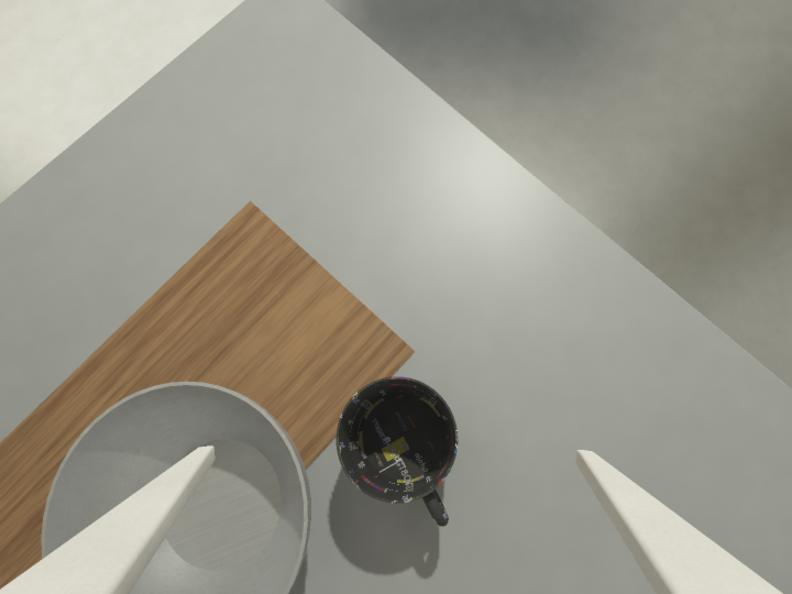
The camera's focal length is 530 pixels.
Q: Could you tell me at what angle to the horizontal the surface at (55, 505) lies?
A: 86°
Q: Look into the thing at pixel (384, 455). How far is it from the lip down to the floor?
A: 0.083m
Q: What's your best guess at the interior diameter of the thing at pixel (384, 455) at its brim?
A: 0.092m
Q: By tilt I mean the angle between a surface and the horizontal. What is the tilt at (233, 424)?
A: 52°
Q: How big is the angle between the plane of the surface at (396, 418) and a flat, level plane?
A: 0°
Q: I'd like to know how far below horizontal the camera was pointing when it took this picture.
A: 75°
